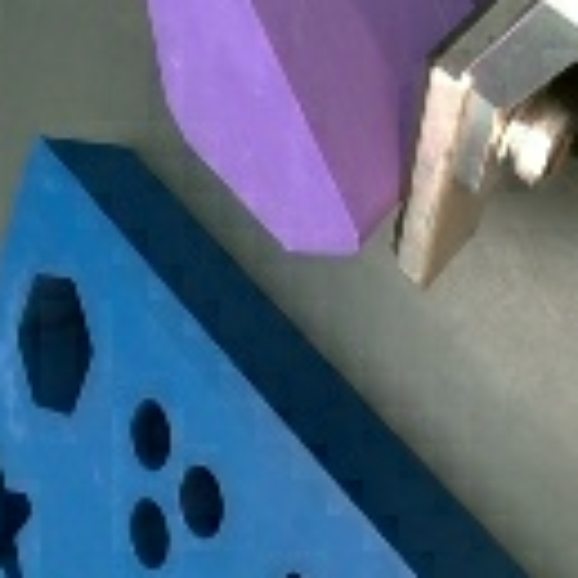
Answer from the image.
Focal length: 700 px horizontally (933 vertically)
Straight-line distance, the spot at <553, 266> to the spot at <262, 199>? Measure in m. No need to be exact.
0.12 m.
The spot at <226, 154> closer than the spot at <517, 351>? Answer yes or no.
Yes.
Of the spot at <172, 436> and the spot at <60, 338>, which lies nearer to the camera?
The spot at <172, 436>.
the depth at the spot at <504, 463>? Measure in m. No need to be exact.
0.23 m.
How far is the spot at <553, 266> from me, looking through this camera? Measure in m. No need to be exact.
0.22 m.
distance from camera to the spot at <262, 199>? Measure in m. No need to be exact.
0.14 m.
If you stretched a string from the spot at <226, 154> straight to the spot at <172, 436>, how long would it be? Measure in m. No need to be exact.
0.11 m.
